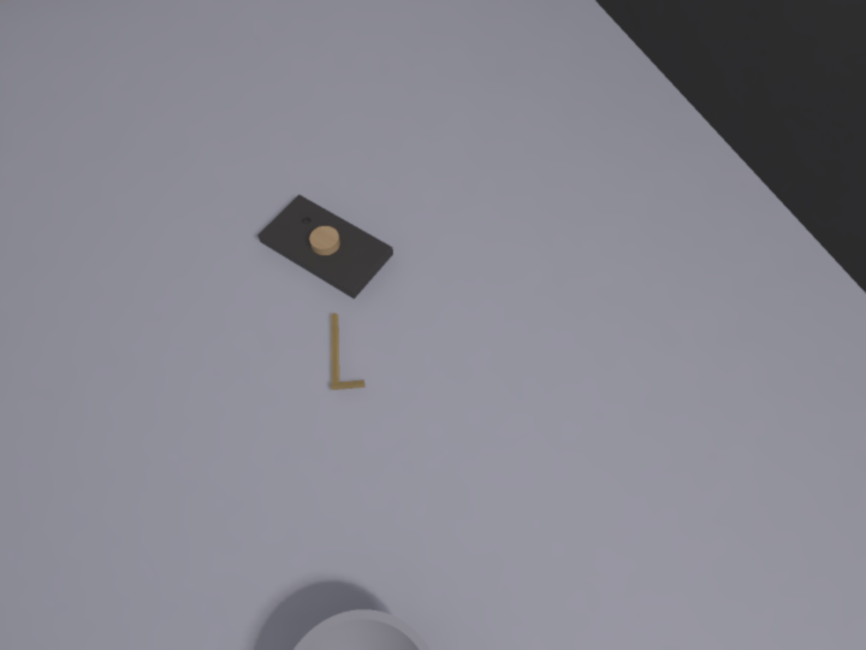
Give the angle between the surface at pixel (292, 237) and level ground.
Roughly 0 deg.

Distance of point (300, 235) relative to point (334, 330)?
Roughly 0.087 m.

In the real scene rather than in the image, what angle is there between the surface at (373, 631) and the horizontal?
Roughly 63 deg.

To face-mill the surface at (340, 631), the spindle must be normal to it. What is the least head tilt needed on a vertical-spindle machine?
Roughly 66 deg.

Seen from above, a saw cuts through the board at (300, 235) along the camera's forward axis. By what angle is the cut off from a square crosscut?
Roughly 34 deg.

